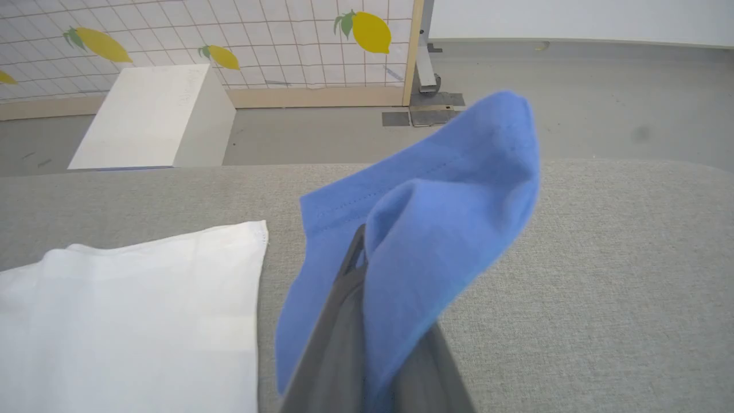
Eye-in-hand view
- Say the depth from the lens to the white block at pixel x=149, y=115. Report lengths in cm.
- 57.4 cm
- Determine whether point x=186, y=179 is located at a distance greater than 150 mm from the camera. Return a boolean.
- true
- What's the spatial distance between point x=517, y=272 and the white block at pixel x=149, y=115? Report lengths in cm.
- 71.3 cm
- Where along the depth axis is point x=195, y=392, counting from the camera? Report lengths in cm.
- 16.3 cm
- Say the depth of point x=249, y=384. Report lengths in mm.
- 165 mm
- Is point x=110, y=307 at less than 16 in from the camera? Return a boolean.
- true
